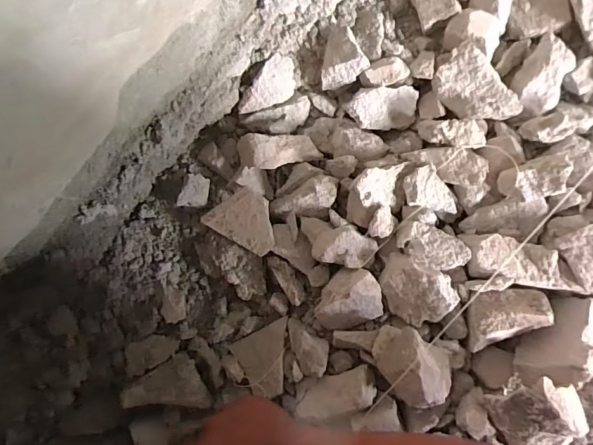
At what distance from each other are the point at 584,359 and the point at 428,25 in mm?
376

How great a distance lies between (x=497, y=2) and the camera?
0.452m

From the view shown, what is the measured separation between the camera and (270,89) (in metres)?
0.484

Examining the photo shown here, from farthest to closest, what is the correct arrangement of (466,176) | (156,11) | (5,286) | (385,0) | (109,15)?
1. (385,0)
2. (466,176)
3. (5,286)
4. (156,11)
5. (109,15)

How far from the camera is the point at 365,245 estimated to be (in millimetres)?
461

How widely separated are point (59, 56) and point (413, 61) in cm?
36.3

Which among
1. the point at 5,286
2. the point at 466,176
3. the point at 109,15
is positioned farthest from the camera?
the point at 466,176

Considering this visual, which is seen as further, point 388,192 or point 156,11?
point 388,192

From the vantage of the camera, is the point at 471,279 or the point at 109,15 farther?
the point at 471,279

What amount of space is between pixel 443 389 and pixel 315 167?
0.900 ft

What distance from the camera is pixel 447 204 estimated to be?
45.6 cm

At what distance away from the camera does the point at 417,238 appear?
44.4cm

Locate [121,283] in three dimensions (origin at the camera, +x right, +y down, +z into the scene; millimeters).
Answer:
(-209, 72, 504)

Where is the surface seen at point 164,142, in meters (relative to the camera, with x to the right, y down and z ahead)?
(-0.136, -0.082, 0.431)

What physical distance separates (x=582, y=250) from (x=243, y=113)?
15.30 inches

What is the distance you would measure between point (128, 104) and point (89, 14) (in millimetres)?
94

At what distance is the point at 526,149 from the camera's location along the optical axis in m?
0.503

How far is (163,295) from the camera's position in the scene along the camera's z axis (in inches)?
20.19

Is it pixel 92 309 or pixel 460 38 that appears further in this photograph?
pixel 92 309

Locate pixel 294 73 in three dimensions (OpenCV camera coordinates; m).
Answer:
(-0.003, -0.174, 0.490)

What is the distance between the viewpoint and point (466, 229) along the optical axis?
0.469 metres

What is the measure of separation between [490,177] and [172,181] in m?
0.363

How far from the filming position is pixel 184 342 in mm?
513
